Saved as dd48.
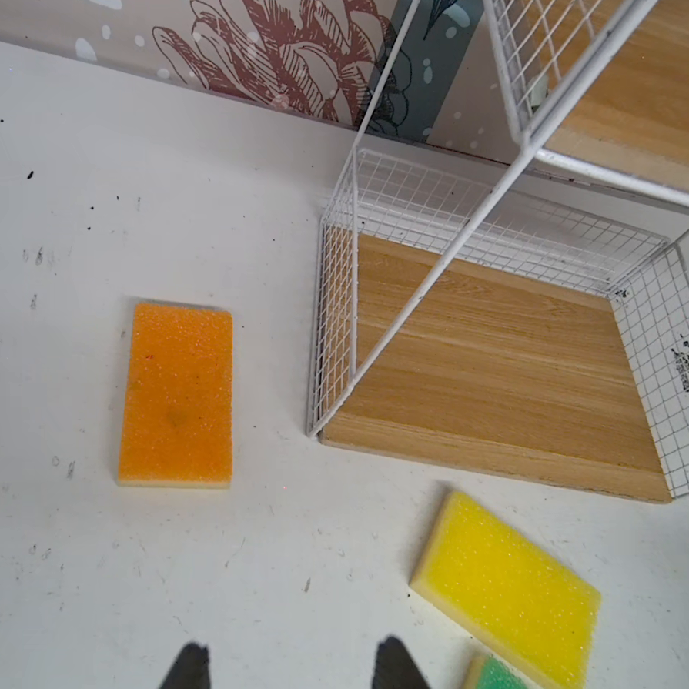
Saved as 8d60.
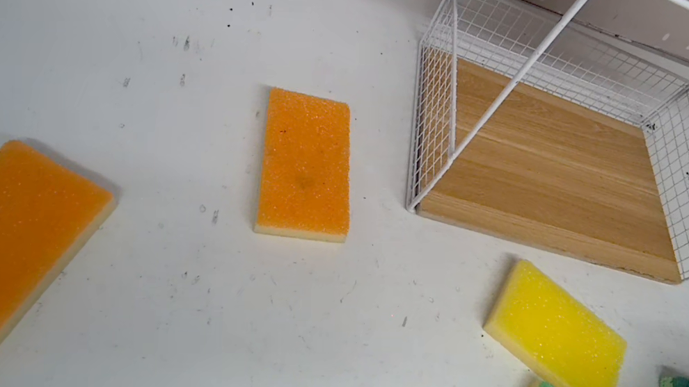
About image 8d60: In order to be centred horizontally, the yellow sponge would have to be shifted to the left.
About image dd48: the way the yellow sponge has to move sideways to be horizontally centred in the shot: left.
